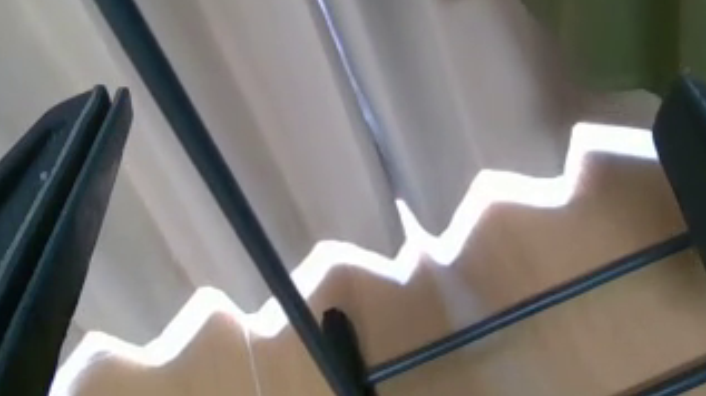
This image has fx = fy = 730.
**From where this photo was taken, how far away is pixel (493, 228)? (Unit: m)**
1.009

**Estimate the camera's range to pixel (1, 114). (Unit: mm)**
695

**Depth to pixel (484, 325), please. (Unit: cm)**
92.5

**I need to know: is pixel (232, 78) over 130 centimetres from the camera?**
No.

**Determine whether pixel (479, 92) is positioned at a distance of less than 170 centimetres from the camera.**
Yes.

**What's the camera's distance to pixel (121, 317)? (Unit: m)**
0.950

